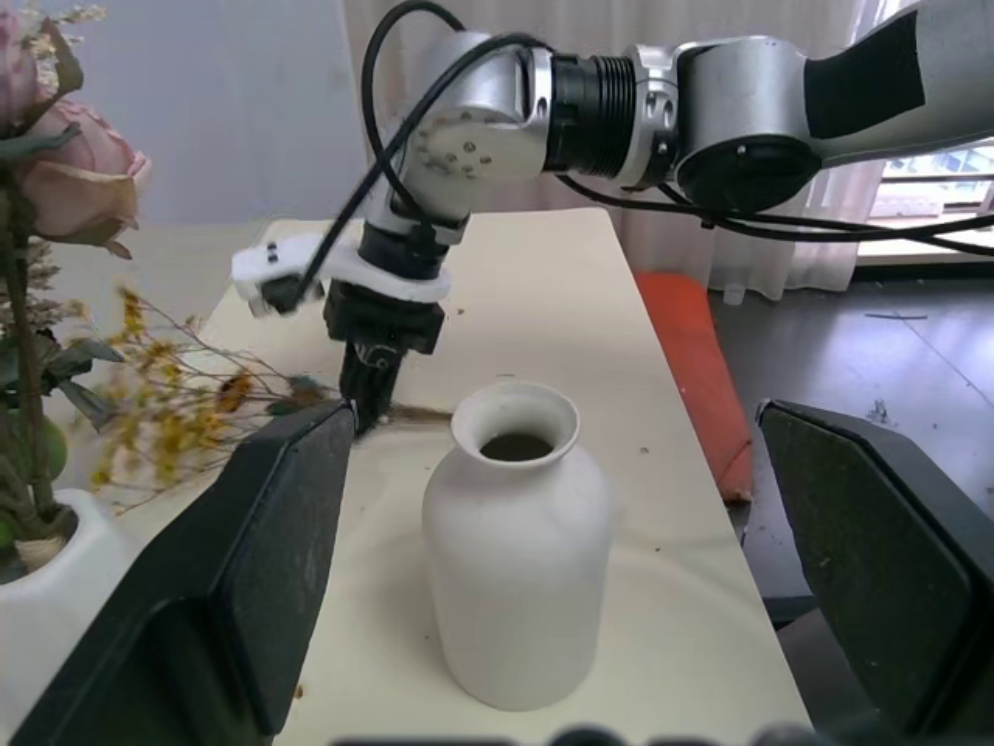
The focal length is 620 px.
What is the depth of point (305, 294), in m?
0.334
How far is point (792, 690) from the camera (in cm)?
26.7
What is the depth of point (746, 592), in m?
0.307
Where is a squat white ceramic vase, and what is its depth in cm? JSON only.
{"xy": [514, 566], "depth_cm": 21.8}
